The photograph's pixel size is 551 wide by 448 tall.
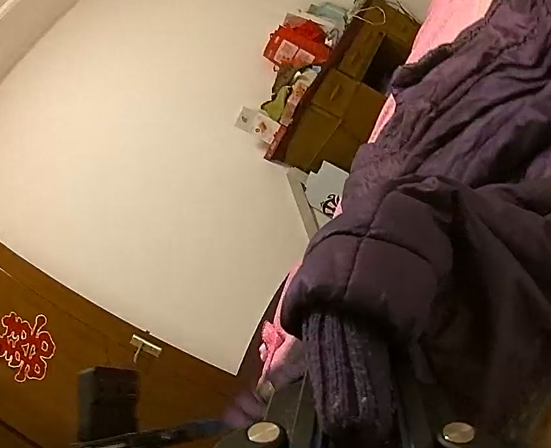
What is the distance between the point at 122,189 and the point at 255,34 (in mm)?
1363

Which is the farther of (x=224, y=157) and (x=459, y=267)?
(x=224, y=157)

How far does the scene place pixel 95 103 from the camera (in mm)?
2219

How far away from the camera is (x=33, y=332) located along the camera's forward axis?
168.0 centimetres

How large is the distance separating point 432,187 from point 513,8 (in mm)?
283

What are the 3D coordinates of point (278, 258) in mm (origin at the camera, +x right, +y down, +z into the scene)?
(16, 178, 2093)

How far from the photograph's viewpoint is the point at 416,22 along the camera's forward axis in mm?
2211

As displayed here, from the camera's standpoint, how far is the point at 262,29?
258.9 cm

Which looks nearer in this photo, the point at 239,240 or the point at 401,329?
the point at 401,329

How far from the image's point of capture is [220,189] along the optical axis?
2.169 metres

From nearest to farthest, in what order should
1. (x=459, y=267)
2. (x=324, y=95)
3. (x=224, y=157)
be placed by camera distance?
1. (x=459, y=267)
2. (x=324, y=95)
3. (x=224, y=157)

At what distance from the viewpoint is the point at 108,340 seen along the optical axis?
1.783 metres

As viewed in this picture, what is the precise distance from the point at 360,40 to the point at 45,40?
2146 mm

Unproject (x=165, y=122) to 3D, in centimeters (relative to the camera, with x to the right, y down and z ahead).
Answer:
(-65.2, -58.5, 224.6)

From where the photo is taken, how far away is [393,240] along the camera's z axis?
108 mm

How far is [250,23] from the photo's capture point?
8.496 ft

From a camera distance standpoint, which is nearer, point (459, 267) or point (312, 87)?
point (459, 267)

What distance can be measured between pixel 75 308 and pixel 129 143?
3.089ft

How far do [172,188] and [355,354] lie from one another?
2.135 metres

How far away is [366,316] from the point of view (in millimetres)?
97

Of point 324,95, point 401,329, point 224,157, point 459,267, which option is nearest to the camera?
point 401,329

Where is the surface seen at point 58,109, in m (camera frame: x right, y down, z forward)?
(-1.357, -0.698, 2.165)

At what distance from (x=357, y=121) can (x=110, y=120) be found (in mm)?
1415
